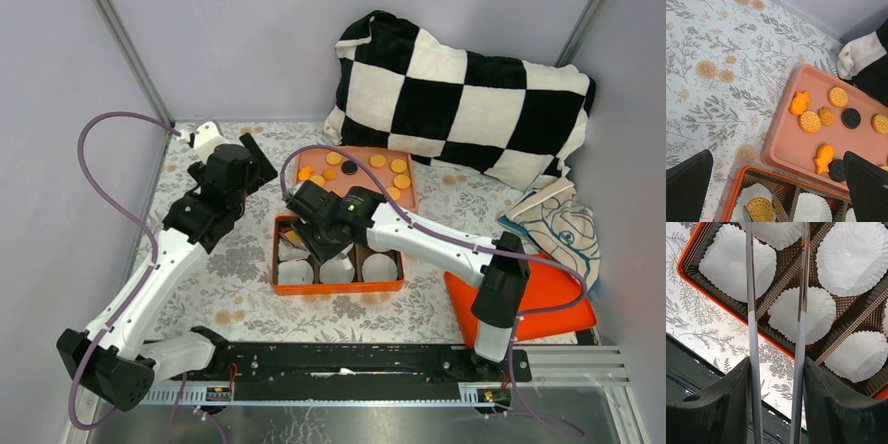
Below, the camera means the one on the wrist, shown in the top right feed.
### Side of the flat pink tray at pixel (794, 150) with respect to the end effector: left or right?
Right.

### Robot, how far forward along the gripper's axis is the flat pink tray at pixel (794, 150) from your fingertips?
16.6 cm.

